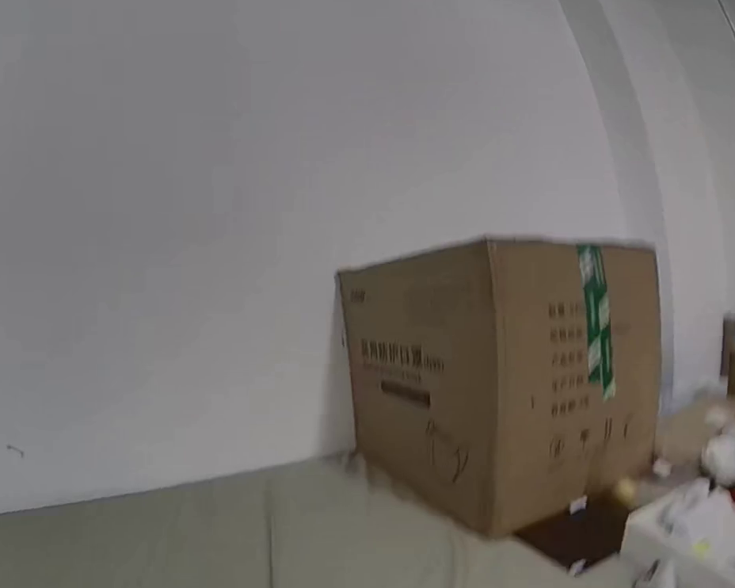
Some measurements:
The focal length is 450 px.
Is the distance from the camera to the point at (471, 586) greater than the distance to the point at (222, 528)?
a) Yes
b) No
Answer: b)
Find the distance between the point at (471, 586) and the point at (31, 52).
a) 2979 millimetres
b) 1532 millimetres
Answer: b)
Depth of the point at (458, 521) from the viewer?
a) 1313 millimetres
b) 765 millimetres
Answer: b)
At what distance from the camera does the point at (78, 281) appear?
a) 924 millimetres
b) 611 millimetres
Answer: a)
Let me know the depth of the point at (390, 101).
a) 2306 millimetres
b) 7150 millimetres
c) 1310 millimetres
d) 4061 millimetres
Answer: c)
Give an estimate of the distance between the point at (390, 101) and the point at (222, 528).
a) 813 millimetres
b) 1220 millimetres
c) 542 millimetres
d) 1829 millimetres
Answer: b)
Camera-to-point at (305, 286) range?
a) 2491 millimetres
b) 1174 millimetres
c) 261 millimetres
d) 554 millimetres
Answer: b)
